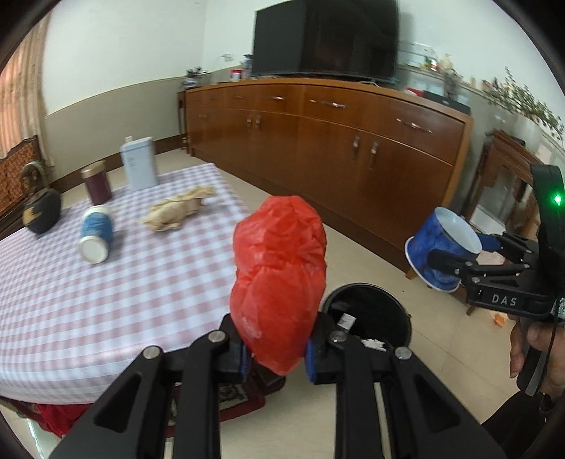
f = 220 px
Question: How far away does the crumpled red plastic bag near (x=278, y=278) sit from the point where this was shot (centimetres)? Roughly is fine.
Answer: 8

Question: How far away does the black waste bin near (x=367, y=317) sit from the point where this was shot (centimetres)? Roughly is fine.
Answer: 59

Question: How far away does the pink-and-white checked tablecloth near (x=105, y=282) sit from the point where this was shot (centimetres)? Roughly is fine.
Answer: 24

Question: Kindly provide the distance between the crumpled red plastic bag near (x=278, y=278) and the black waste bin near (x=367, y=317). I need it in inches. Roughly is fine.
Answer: 25

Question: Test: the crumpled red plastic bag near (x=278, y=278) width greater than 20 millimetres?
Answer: yes

